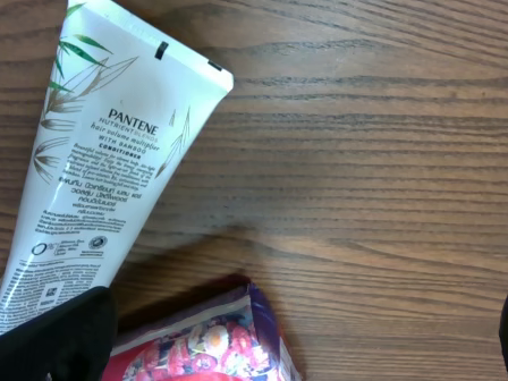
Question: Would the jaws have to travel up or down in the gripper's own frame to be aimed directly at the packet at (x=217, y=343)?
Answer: Move the gripper down.

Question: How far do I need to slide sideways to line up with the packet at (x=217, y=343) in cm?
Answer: My estimate is 4.1 cm to the left.

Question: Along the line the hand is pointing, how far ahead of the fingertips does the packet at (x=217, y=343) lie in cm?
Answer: That'd be 5.6 cm.

